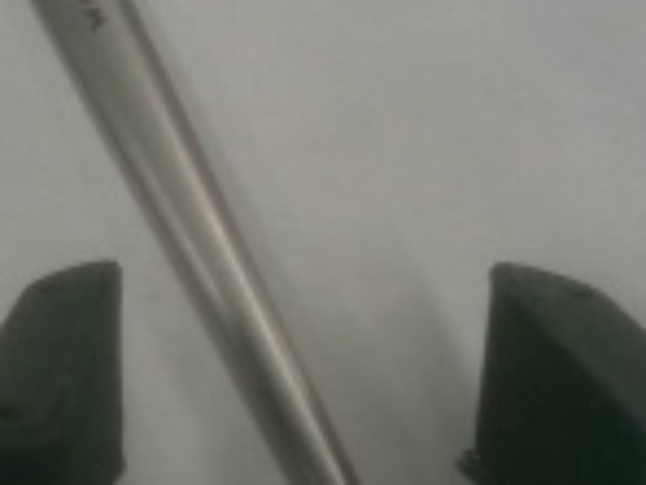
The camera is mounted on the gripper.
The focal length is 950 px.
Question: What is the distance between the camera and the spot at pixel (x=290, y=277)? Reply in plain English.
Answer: It's 12.8 centimeters away.

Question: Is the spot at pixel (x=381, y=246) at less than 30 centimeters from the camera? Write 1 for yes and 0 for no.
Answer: 1

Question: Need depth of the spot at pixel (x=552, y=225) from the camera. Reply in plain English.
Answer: It's 12.9 centimeters away.

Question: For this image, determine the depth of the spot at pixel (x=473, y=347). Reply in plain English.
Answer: Depth: 12.5 centimeters.

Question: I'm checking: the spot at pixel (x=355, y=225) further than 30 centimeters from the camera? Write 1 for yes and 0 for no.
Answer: 0

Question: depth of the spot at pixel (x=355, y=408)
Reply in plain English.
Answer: About 12.4 centimeters.

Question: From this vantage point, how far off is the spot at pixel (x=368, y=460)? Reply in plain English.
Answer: Roughly 12.2 centimeters.

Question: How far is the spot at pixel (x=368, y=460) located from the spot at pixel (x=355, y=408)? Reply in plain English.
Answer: That's roughly 0.7 centimeters.

